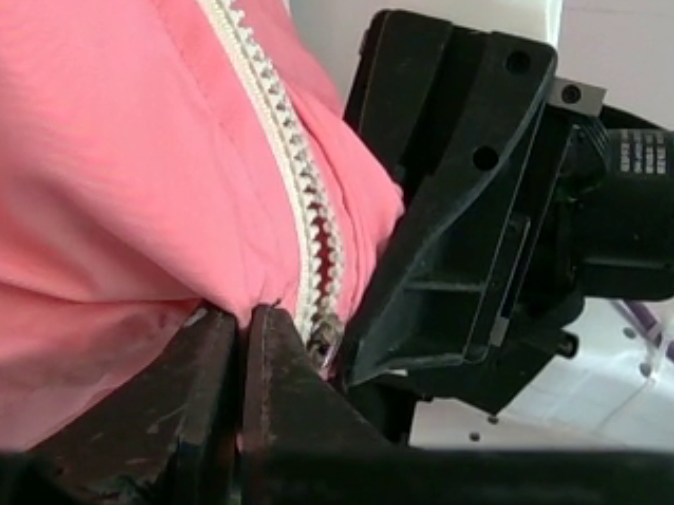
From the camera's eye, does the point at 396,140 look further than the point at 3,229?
Yes

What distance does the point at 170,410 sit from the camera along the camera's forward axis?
0.303 ft

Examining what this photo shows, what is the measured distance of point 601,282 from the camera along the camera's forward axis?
0.337 metres

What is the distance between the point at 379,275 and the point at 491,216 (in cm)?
5.6

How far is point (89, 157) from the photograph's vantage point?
0.137m

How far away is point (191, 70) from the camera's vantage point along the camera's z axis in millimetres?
155

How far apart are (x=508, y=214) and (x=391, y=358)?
6.1 cm

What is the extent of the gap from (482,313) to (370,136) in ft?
0.213

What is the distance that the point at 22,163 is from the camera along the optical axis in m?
0.137

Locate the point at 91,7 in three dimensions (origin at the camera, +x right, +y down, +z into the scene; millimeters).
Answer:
(-43, -43, 142)

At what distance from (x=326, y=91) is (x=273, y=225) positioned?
0.617m

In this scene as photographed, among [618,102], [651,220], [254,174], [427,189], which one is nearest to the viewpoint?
[254,174]

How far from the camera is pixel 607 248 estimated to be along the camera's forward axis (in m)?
0.327

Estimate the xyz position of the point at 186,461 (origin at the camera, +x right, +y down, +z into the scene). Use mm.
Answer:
(-14, 20, 79)

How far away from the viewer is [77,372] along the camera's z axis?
0.150 m

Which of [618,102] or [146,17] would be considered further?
[618,102]

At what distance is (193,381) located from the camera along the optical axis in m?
0.102

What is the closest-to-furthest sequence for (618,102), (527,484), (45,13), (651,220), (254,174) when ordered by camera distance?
(527,484) → (45,13) → (254,174) → (651,220) → (618,102)

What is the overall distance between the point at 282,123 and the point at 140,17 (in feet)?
0.111

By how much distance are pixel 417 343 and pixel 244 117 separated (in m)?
0.108

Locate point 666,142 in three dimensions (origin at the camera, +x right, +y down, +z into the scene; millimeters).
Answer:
(125, -42, 325)

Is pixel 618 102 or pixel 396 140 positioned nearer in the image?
pixel 396 140

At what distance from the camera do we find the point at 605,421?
0.409 metres
